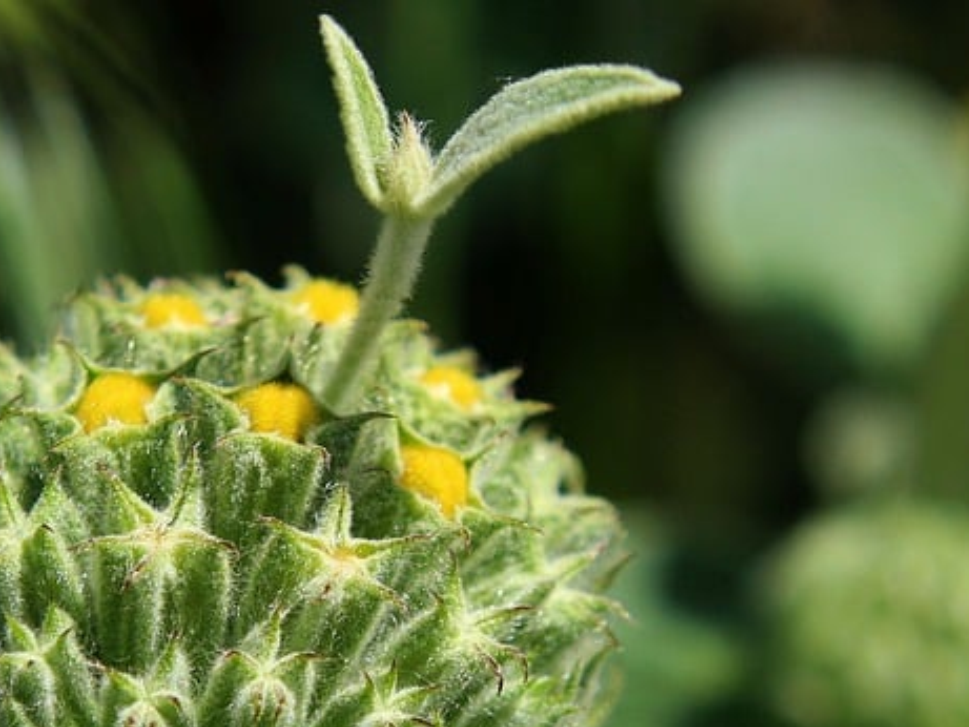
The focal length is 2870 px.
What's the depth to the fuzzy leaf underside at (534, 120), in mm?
Somewhere near 146 millimetres.
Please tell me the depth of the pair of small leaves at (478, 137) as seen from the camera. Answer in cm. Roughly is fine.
15 centimetres or so.
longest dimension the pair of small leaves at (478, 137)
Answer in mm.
Probably 17 millimetres.
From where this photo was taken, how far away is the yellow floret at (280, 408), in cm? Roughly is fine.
16 centimetres from the camera.
